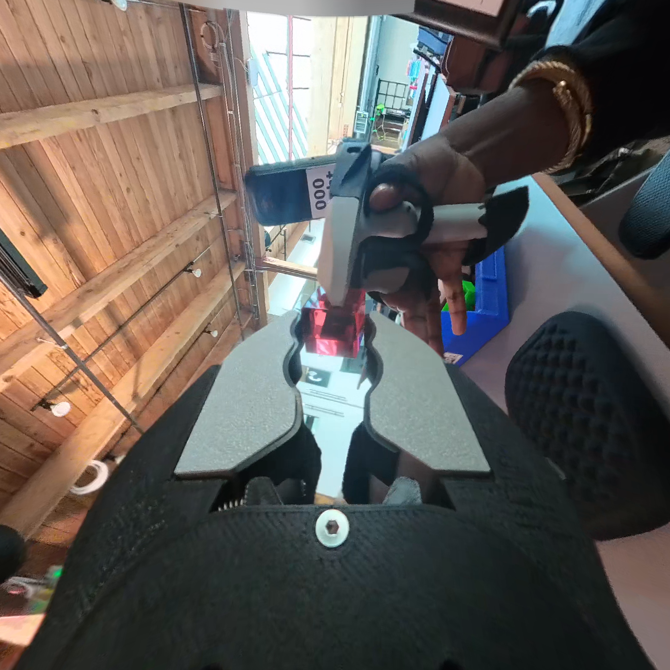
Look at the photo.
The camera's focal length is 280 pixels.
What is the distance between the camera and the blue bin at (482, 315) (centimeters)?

~38 cm

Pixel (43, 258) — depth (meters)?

~2.24 m

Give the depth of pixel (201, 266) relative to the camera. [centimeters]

~439 cm

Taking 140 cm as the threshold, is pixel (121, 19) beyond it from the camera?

yes

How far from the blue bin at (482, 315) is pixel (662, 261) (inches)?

~17 in

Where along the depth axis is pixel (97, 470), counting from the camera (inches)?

~111 in

